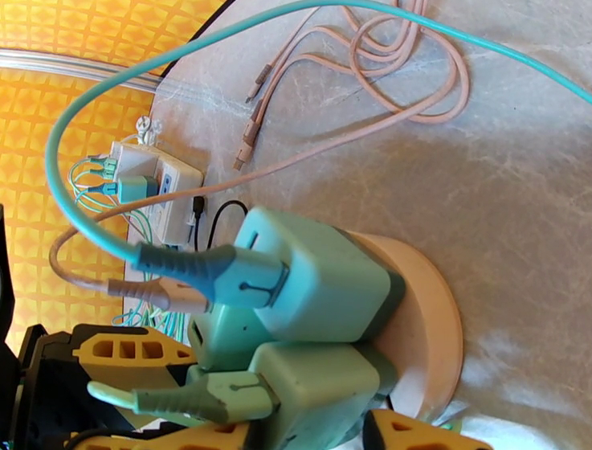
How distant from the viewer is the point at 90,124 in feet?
1.996

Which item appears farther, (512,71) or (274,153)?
(274,153)

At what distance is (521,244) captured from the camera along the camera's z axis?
4.00 inches

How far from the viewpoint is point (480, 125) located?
119 mm

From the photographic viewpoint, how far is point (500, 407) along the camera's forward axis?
95 mm

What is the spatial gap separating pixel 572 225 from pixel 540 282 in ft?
0.078

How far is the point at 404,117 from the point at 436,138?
0.81 inches

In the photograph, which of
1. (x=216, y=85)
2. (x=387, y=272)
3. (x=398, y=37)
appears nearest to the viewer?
(x=387, y=272)

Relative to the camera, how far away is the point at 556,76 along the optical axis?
9.1 cm

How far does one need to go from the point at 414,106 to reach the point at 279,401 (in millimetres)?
136

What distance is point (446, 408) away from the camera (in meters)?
0.112

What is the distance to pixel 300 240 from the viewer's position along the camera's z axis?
0.090m

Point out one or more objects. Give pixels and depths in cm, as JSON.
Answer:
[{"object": "neighbour plug", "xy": [326, 391], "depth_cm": 8.0}]

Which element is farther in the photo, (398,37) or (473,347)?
(398,37)

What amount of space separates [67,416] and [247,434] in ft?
0.357

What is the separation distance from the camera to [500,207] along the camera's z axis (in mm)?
111

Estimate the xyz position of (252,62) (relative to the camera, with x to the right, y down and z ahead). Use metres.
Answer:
(-0.042, -0.154, 0.291)

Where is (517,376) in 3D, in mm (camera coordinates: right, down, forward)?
(80, 54, 93)
